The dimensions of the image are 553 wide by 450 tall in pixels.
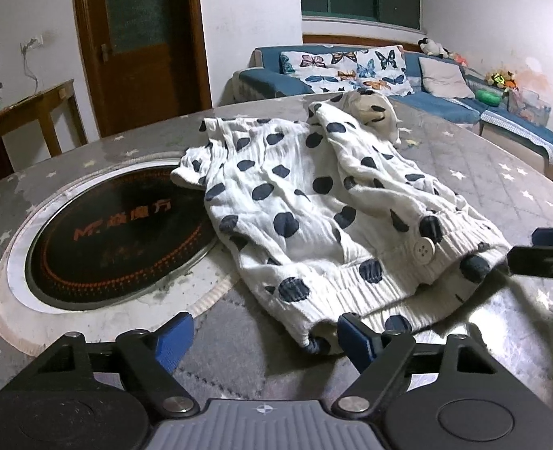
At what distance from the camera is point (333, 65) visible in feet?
6.55

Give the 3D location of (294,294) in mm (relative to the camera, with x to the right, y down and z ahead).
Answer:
(10, 39, 166)

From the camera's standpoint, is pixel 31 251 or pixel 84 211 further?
pixel 84 211

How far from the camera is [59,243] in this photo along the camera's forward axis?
256 millimetres

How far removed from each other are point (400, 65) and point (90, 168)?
256.4 cm

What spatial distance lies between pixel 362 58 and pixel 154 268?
2.40 meters

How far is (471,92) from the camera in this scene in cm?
229.1

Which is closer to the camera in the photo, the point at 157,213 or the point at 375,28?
the point at 157,213

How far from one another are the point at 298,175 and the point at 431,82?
2.79 meters

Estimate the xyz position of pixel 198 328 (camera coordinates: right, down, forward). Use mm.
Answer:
(-48, 64, 175)

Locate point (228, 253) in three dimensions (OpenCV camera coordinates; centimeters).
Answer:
(-3.8, 2.3, 23.6)

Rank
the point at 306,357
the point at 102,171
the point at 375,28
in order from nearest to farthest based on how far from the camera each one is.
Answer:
the point at 306,357
the point at 102,171
the point at 375,28

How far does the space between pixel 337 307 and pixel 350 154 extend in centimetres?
15.6

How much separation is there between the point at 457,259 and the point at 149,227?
0.26 m

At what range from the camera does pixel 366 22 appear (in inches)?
98.07

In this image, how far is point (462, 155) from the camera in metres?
0.38

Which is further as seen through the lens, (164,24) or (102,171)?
(164,24)

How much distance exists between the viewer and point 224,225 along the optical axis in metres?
0.23

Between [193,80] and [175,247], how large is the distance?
228.0cm

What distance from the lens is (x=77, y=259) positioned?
236mm

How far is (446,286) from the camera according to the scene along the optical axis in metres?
0.17

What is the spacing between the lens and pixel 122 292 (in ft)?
0.67

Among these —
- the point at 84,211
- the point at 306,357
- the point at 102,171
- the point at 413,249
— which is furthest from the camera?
the point at 102,171
